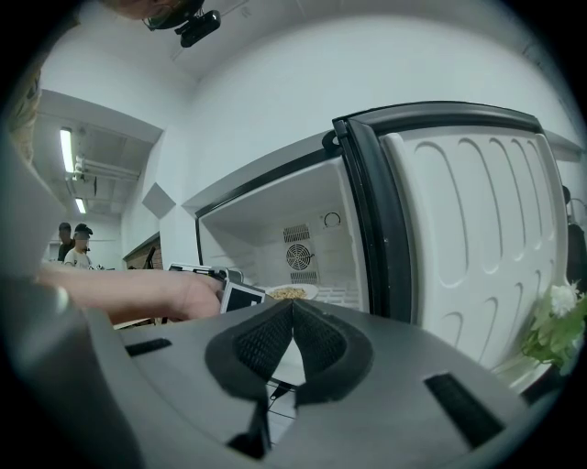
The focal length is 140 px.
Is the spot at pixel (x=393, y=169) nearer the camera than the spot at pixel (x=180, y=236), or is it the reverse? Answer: The spot at pixel (x=393, y=169)
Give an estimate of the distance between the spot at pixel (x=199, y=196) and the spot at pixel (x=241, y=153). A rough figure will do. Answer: 39 cm
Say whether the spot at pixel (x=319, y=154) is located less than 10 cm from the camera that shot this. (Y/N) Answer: N
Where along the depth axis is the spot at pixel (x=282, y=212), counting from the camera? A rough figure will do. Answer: 37 cm
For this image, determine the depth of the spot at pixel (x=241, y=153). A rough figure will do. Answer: 55 cm
